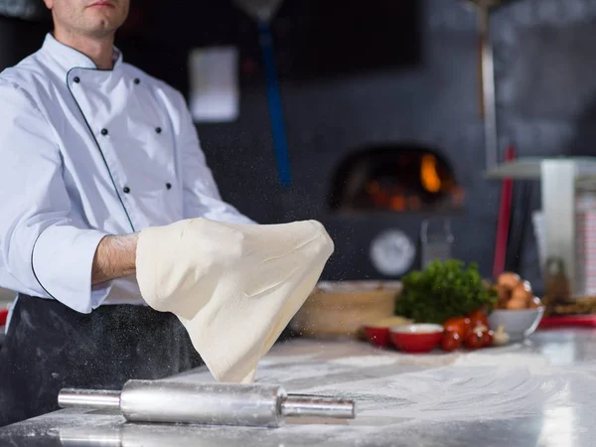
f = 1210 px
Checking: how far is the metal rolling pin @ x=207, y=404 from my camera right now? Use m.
2.071
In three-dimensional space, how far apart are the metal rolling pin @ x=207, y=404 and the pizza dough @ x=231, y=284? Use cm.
24.4
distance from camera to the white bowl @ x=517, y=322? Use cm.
296.7
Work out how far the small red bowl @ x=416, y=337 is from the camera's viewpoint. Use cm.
277.6
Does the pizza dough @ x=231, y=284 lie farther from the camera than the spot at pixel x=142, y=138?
Nope
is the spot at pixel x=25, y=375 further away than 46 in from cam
Yep
